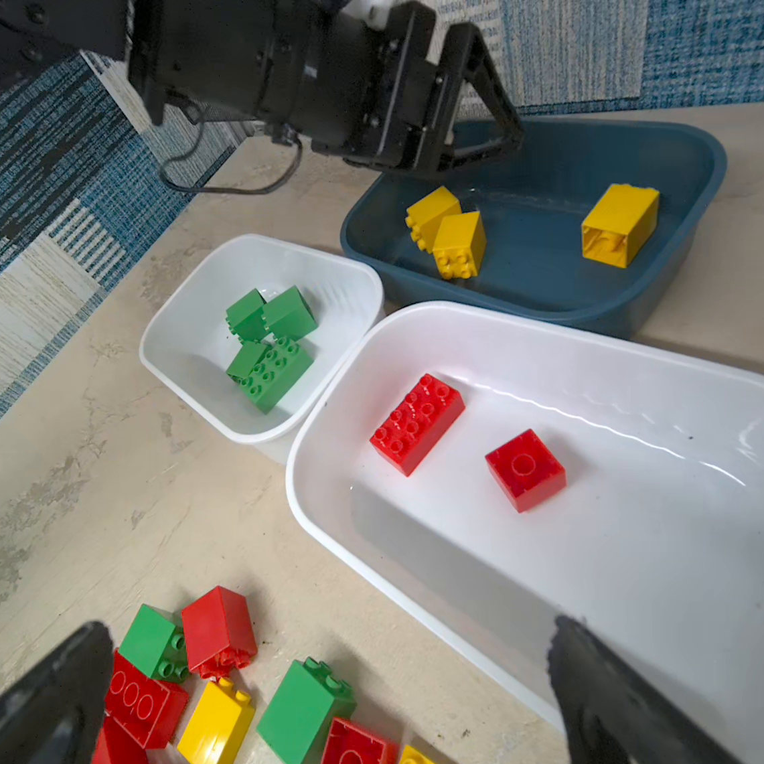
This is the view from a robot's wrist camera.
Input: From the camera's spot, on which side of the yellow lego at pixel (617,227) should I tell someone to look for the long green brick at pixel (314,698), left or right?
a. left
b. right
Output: a
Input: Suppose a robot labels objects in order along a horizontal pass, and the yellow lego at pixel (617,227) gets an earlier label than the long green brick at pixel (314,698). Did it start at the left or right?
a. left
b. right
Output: b
